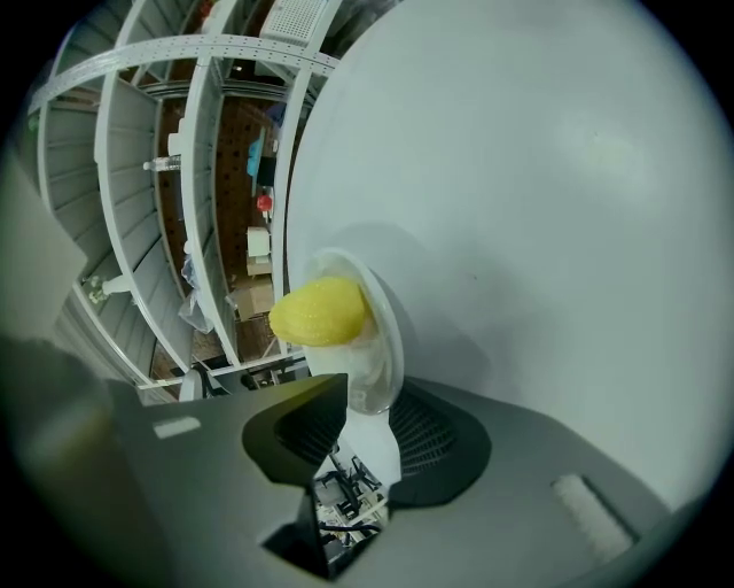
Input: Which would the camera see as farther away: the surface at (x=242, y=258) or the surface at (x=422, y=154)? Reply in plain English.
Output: That's the surface at (x=242, y=258).
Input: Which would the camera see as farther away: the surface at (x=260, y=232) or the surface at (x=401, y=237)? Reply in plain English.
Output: That's the surface at (x=260, y=232).
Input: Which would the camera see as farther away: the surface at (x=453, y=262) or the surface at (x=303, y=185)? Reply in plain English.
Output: That's the surface at (x=303, y=185).
